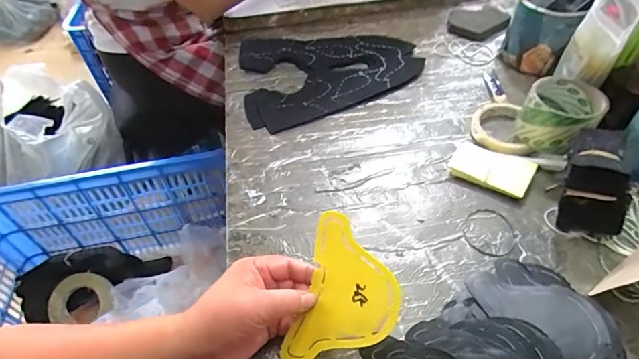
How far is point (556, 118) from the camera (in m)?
0.476
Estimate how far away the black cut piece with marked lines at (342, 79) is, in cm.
66.9
